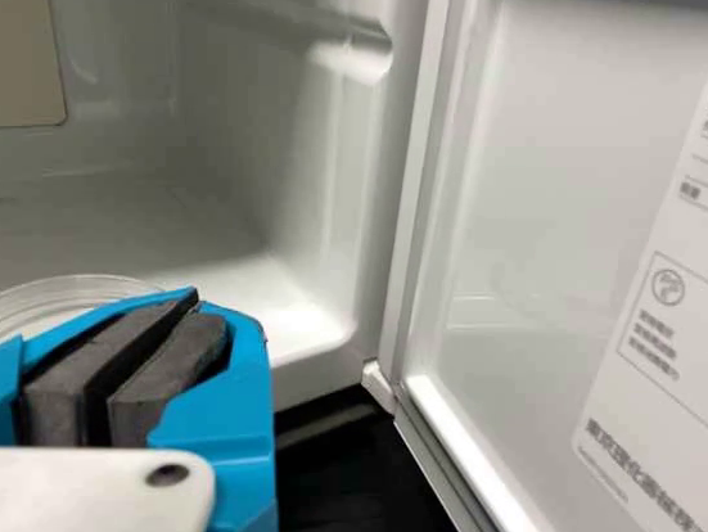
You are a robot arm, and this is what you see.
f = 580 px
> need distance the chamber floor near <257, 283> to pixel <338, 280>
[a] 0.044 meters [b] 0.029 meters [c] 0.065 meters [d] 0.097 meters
[c]
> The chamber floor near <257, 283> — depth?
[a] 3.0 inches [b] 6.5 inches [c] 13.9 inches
[c]
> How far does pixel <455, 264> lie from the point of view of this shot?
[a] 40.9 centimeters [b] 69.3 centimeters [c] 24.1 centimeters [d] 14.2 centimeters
[c]
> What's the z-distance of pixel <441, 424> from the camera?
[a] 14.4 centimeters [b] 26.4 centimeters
[b]
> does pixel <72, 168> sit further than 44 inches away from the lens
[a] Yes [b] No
[b]
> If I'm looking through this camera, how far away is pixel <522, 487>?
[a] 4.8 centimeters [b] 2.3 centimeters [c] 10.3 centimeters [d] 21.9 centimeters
[d]
